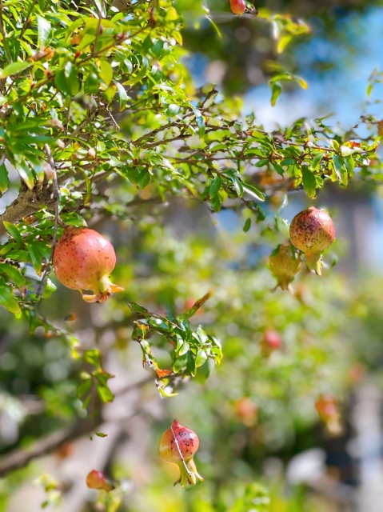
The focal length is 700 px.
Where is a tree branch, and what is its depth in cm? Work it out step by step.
Location: (55, 219)
Edges: (37, 298), (47, 144)
Size in pixels = sqrt((47 - 37)**2 + (298 - 144)**2) = 154 px
Real size ~ 11.8 cm
Depth = focal length * real size / size in pixels = 700 * 11.8 / 154 = 53.6 cm
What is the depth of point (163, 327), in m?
0.652
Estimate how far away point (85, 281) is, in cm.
54.8
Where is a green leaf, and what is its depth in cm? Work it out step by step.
Location: (43, 32)
Edges: (41, 16), (44, 47)
Size in pixels = sqrt((44 - 41)**2 + (47 - 16)**2) = 31 px
Real size ~ 2.4 cm
Depth = focal length * real size / size in pixels = 700 * 2.4 / 31 = 54.2 cm
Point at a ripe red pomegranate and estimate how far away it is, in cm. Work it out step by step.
Location: (85, 263)
Edges: (66, 227), (105, 299)
Size in pixels = sqrt((105 - 66)**2 + (299 - 227)**2) = 82 px
Real size ~ 6.4 cm
Depth = focal length * real size / size in pixels = 700 * 6.4 / 82 = 54.6 cm
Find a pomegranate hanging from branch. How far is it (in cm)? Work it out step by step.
Location: (181, 452)
Edges: (173, 422), (190, 484)
Size in pixels = sqrt((190 - 173)**2 + (484 - 422)**2) = 64 px
Real size ~ 5.9 cm
Depth = focal length * real size / size in pixels = 700 * 5.9 / 64 = 64.5 cm
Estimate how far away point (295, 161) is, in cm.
62.8
